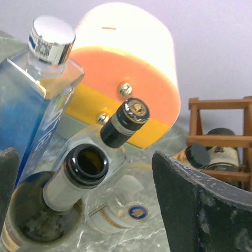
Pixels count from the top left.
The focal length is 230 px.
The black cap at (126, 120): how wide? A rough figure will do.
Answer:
1 inch.
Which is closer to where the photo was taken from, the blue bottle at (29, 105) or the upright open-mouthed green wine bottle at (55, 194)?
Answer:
The upright open-mouthed green wine bottle.
